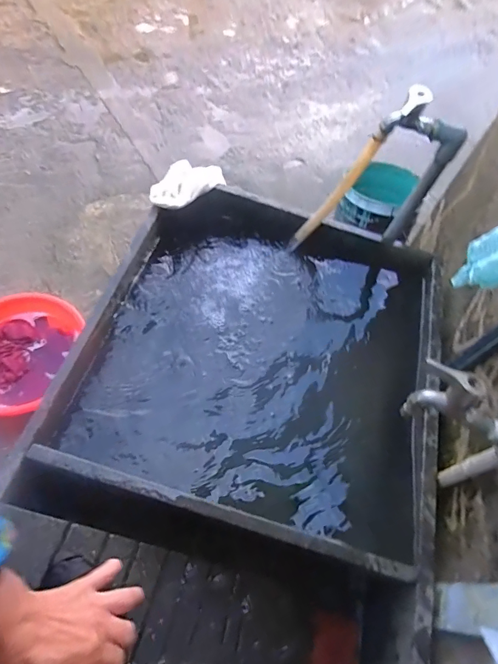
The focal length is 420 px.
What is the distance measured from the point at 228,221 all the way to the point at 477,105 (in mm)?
1786

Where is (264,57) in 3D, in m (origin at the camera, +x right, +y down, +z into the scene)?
(0.072, -1.309, 2.003)

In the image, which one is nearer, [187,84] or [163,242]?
[163,242]

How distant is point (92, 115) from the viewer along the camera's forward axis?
1.786m

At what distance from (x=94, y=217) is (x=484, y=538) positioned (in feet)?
4.905

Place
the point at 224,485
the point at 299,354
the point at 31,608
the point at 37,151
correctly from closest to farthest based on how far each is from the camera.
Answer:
1. the point at 31,608
2. the point at 224,485
3. the point at 299,354
4. the point at 37,151

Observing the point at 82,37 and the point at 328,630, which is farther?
the point at 82,37

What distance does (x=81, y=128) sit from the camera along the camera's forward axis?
68.79 inches

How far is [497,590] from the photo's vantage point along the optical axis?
42.9cm

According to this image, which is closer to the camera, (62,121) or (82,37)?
(62,121)

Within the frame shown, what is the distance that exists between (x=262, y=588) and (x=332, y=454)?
8.10 inches

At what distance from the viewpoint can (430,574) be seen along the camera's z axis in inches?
20.64

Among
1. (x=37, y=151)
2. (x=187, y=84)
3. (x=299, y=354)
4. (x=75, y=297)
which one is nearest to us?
(x=299, y=354)

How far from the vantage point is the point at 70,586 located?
0.417 m

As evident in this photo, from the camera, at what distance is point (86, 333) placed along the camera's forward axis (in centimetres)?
62.5

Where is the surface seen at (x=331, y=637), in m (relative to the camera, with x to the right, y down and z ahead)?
(0.121, 0.447, 0.615)

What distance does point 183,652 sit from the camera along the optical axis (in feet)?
1.671

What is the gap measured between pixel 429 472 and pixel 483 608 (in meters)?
0.181

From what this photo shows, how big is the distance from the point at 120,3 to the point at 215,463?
2487 mm

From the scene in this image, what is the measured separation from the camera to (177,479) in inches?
22.16

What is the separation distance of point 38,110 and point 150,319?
1.591 meters

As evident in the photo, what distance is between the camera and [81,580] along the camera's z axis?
431 mm

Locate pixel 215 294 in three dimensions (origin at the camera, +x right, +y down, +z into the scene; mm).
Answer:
(-58, -66, 738)
